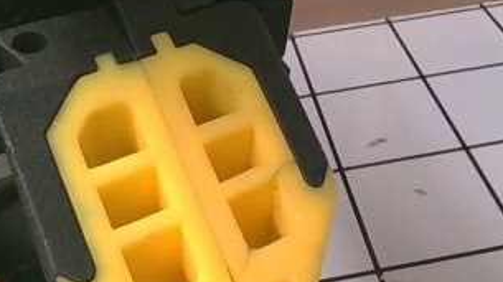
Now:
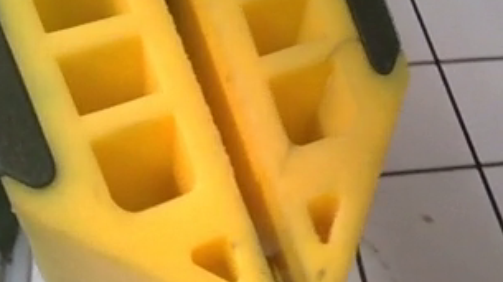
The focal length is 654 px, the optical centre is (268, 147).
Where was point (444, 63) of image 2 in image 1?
[472, 148]
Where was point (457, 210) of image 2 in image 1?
out of view
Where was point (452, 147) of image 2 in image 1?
[492, 227]
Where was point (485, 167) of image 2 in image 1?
out of view
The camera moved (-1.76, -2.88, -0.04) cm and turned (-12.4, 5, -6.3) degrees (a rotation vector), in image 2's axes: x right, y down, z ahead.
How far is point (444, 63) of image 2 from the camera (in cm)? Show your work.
Same point in image 1: (472, 148)
Lens distortion: small
With the camera's turn undone = (472, 148) rotated by (12.4, -5, 6.3) degrees = (421, 26)
Shift in y = 26 − 63 = -37 px
Pixels from centre = 26 − 147 = -121 px
Depth = (focal length × move down − pixels from centre × move ahead) / shift = (654 × (-2.88) − (-121) × (-0.04)) / (-37) = (-1883.52 − 4.84) / (-37) = -1888.36 / (-37) = 51.0 cm
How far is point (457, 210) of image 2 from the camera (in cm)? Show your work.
Same point in image 1: out of view, so can't triangulate
Estimated depth ≈ 43.1 cm
